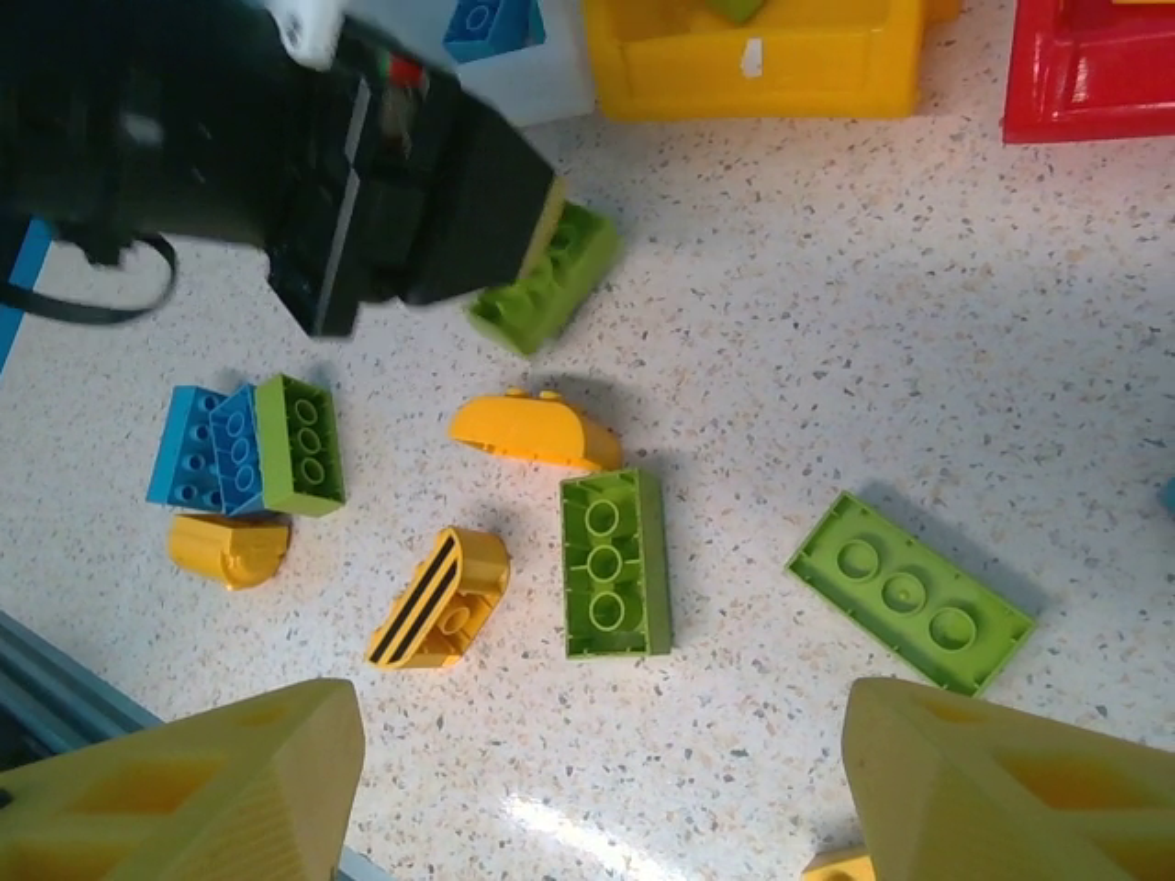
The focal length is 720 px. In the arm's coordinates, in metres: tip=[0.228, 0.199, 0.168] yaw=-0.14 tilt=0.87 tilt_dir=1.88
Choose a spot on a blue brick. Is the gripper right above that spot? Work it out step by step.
Blue brick: pixel (186, 481)
Where the gripper would land: (831, 687)
Error right in the image ≈ -0.306 m
Error up in the image ≈ 0.100 m
Image right, in the arm's axes = (cos(yaw), sin(yaw)) = (cos(-0.14), sin(-0.14)) = (0.990, -0.140)
Image up, in the arm's axes = (-sin(yaw), cos(yaw)) = (0.140, 0.990)
Move = error right × image right + error up × image up = -0.306 × (0.990, -0.140) + 0.100 × (0.140, 0.990) = (-0.289, 0.142) m
New position = tip + move = (0.228, 0.199) + (-0.289, 0.142) = (-0.061, 0.341) m
Length of the move = √((-0.289)² + 0.142²) = 0.322 m
Lined up (within 0.02 m)? 0.322 ≥ 0.02, so no
